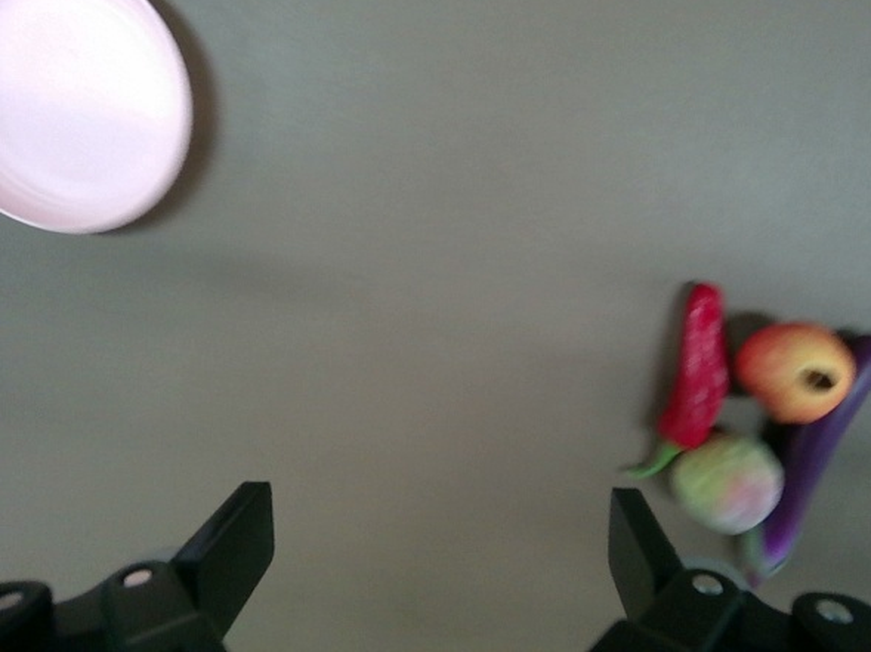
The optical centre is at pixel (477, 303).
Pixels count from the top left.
(1) What move, in inches along the camera axes (x right, y down, z forward), would bring the gripper's fingertips exactly to the red chili pepper?
Solution: (7.3, 0.1, 11.1)
